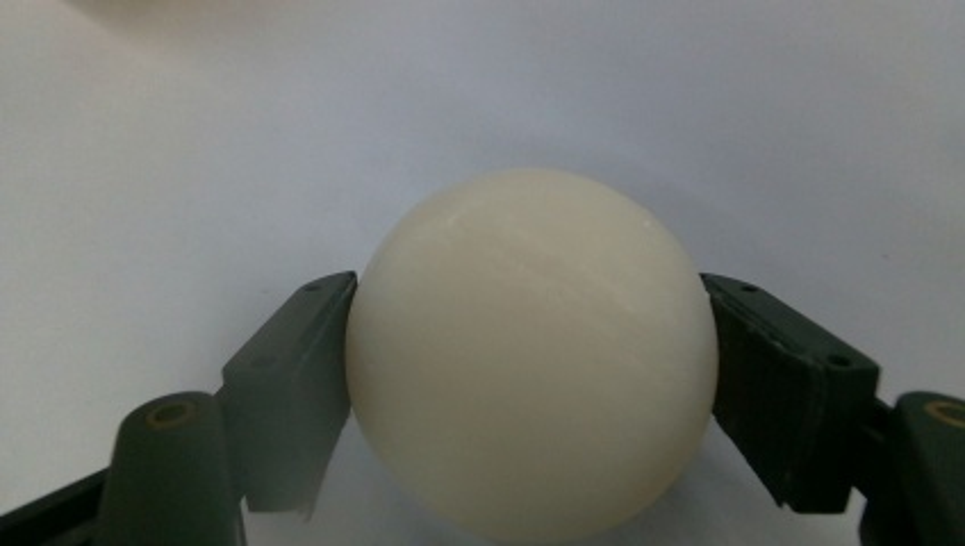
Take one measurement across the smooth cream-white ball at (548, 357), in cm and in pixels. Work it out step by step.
Real size ~ 5.9 cm
Opposite edges: (347, 357), (715, 357)
Size in pixels = 715 - 347 = 368 px
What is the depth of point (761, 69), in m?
0.130
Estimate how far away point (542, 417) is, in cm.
7.2
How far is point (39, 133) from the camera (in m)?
0.141
